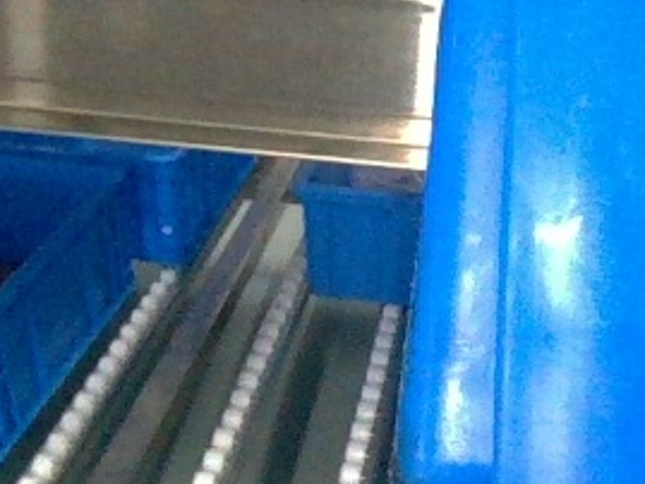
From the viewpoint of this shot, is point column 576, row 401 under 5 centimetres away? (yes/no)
no
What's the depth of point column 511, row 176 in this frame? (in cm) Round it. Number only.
8
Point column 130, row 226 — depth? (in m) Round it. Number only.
1.19
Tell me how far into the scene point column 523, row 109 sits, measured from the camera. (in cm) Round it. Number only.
8
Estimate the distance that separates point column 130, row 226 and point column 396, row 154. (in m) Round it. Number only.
0.68
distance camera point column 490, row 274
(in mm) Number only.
76
